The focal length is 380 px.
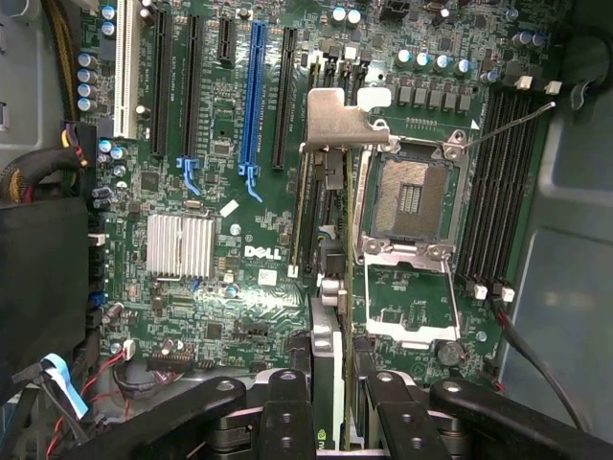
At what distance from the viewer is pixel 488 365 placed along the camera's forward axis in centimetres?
29.3

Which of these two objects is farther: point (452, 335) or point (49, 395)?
point (452, 335)

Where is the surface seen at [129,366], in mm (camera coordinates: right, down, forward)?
(-134, 101, 286)

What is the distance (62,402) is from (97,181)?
0.14m

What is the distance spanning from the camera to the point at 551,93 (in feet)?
0.80

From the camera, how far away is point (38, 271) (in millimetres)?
196

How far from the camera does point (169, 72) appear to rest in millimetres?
246

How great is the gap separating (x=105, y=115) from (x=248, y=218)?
0.385ft

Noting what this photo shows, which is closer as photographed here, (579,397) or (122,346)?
(579,397)

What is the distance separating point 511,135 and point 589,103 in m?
0.05

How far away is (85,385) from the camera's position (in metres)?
0.27

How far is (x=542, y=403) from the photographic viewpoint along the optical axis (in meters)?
0.24

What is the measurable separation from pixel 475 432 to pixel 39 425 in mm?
281

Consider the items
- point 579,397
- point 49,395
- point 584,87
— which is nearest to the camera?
point 49,395

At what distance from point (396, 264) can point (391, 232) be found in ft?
0.08

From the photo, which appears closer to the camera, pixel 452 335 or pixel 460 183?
pixel 452 335

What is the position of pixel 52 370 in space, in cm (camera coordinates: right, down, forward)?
(-12.4, 6.6, 18.2)

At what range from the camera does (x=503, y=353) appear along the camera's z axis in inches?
11.46

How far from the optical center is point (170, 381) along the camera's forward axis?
0.29 meters

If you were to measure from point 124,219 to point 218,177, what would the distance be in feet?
0.24

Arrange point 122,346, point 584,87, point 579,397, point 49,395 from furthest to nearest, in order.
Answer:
1. point 122,346
2. point 584,87
3. point 579,397
4. point 49,395

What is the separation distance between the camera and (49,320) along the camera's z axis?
0.21 meters

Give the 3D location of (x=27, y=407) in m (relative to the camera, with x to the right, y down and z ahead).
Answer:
(-0.173, 0.107, 0.231)
